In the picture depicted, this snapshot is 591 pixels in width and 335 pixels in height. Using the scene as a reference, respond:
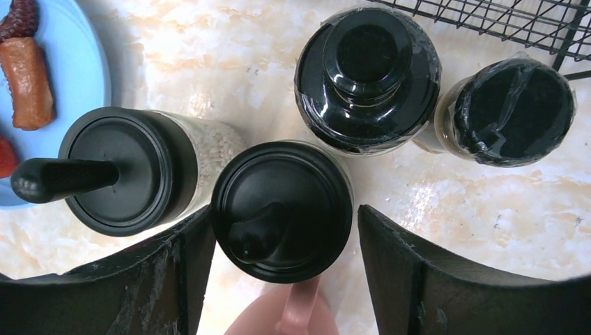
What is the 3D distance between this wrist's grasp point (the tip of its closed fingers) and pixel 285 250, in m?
0.027

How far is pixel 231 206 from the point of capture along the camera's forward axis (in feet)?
0.416

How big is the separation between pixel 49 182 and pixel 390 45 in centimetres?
12.0

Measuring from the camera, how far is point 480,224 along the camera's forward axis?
0.216 metres

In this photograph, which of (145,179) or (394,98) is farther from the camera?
(145,179)

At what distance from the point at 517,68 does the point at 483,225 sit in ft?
0.464

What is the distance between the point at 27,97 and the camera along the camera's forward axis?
0.247 meters

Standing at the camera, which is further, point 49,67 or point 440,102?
point 49,67

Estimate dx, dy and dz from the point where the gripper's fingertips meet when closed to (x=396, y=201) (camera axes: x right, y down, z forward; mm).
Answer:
(79, 3, 76)

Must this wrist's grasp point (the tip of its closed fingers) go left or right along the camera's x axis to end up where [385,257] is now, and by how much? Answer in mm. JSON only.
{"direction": "right", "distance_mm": 36}

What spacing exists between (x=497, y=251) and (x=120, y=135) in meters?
0.250

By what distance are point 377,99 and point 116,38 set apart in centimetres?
25.3

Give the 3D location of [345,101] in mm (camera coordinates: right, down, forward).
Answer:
(18, -25, 111)

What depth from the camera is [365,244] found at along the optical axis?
0.136 metres

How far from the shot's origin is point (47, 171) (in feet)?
0.339

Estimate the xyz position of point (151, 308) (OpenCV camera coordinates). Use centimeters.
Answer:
(-3.8, 3.7, 7.9)

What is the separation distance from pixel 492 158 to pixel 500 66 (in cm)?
3.4

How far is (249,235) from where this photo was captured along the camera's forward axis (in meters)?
0.087

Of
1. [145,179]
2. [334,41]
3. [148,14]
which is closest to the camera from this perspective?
[334,41]

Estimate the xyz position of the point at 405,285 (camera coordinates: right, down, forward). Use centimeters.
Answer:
(3.2, 3.4, 8.8)

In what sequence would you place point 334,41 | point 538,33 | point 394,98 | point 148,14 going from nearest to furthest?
point 334,41
point 394,98
point 538,33
point 148,14

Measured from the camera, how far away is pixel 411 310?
0.084 metres

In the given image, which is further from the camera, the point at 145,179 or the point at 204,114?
the point at 204,114

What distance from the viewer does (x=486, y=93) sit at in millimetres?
113

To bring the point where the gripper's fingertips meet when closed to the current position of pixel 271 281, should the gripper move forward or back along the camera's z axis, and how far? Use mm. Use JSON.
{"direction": "back", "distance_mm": 19}

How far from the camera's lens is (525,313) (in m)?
0.048

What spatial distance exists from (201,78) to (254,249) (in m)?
0.194
